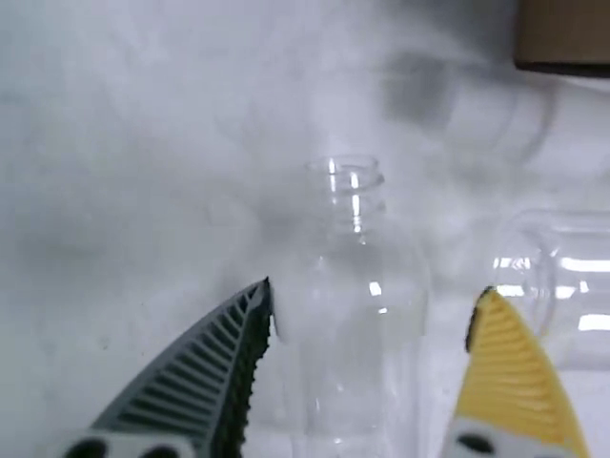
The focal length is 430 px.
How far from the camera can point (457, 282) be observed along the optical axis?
13.9 centimetres

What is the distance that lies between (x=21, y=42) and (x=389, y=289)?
0.125 m

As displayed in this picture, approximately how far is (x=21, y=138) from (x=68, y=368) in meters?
0.079

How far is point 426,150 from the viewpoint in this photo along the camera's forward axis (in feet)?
0.410

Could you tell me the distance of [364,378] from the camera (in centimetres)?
14.3

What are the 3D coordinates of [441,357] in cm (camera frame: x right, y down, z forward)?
(4.7, 4.3, 14.8)

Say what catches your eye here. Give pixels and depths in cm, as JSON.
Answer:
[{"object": "uncapped bottle", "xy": [352, 329], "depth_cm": 13.7}]

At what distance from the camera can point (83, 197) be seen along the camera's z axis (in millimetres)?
131

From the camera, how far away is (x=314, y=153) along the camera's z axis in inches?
4.95

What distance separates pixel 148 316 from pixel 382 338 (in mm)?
78

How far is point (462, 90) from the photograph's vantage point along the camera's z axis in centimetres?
11.8

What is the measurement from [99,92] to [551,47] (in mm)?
117

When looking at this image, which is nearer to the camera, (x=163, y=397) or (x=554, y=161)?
(x=163, y=397)

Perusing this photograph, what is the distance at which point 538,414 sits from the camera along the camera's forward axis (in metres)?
0.081

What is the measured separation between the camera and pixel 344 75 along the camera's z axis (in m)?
0.119

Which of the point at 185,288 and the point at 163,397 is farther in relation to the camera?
the point at 185,288

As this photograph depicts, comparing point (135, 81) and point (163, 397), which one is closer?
point (163, 397)

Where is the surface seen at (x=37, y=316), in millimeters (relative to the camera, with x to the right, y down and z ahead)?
(-90, 29, 144)
